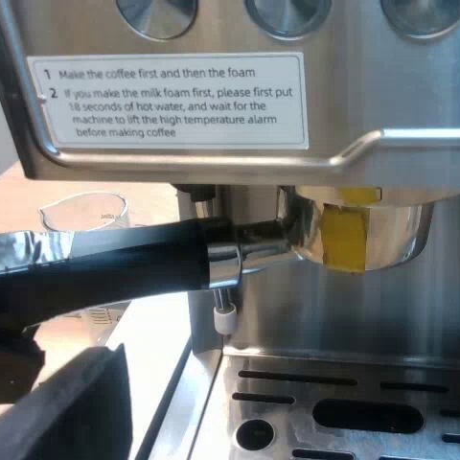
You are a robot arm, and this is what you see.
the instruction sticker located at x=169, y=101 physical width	2.5 cm.
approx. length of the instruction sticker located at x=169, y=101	6.9 cm.
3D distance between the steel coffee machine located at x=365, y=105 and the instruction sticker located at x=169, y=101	5.0 cm.
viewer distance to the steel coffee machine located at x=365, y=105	14.5 cm.
